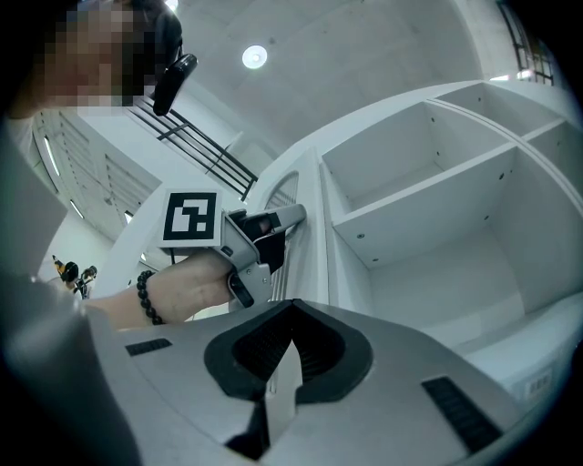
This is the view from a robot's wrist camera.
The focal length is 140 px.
Q: How far is pixel 333,266 from where the picture was taken? Answer in millimetres.
A: The distance between the camera and pixel 333,266 comes out to 195 mm.
Q: From this vantage point, how far off is pixel 180,267? Answer in millimetres.
A: From where the picture was taken, pixel 180,267 is about 118 mm away.
Q: Is the camera more than 300 mm away from pixel 263,279?
A: No
